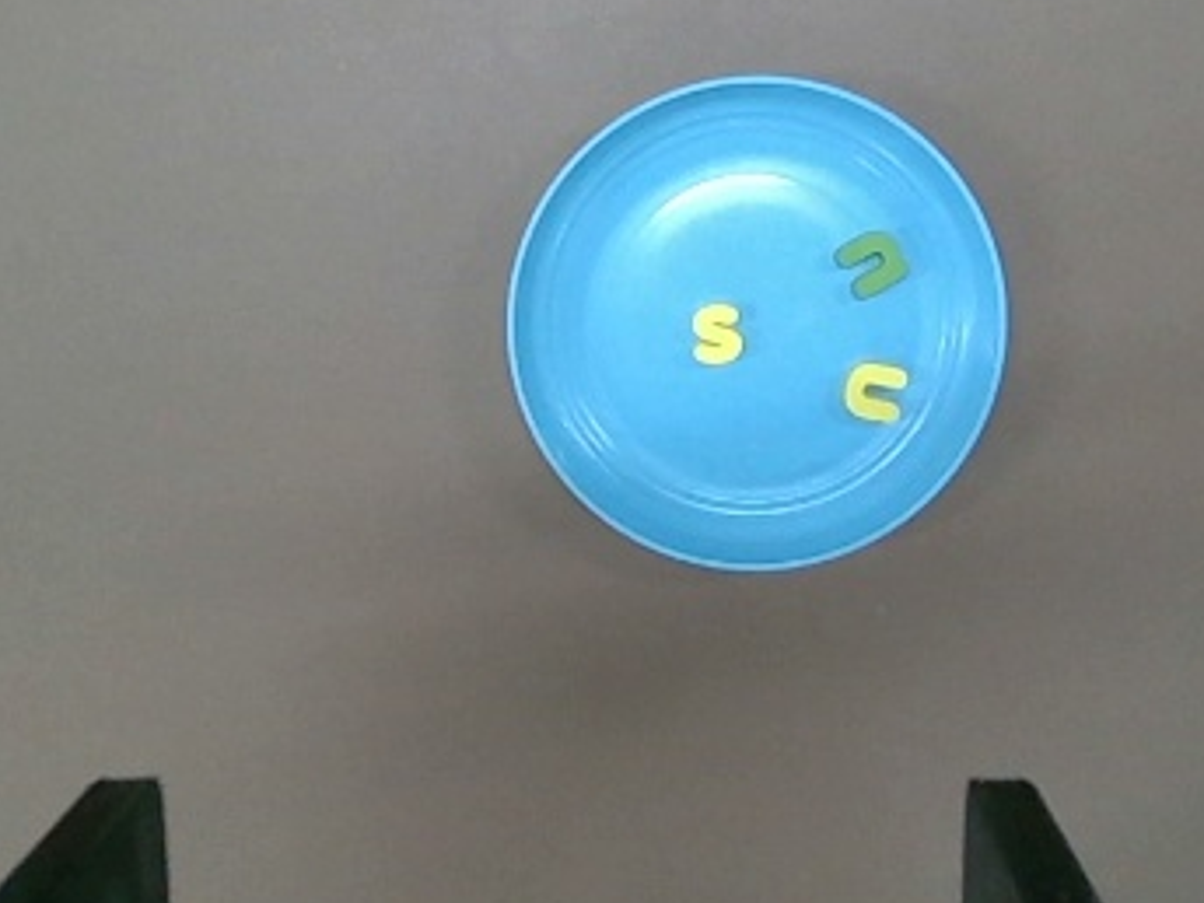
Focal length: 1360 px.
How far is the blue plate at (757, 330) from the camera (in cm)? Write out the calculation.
Real span ≈ 19.7 cm
Opposite edges: (509, 323), (1006, 323)
Span in the image = 1006 - 509 = 497 px
Depth = focal length · real span / span in the image = 1360 · 19.7 / 497 = 53.9 cm
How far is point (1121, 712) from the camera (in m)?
0.57
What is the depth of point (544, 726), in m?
0.58
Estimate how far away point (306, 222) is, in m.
0.56
